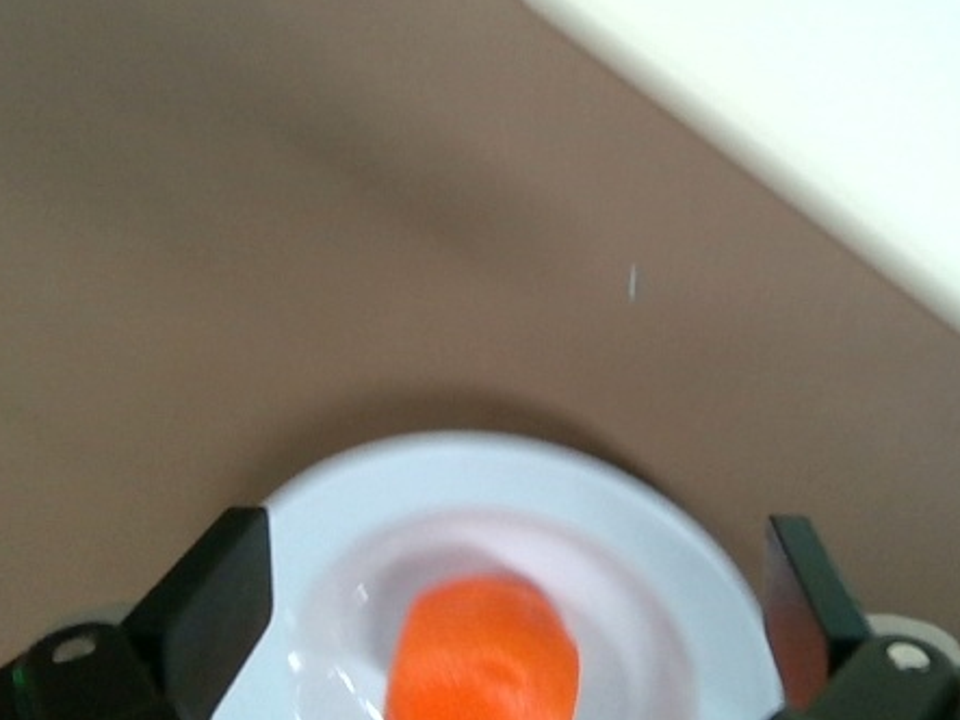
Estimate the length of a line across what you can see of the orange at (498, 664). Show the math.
Real size: about 6.6 cm
Edges: (393, 664), (579, 664)
Size in pixels = 579 - 393 = 186 px
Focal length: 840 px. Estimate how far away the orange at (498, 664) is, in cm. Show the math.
Distance = focal length * real size / size in pixels = 840 * 6.6 / 186 = 29.8 cm
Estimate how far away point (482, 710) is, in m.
0.280
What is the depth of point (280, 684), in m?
0.334
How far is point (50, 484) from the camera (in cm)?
34.0
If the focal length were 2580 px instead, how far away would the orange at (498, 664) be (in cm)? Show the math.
Distance = focal length * real size / size in pixels = 2580 * 6.6 / 186 = 91.5 cm
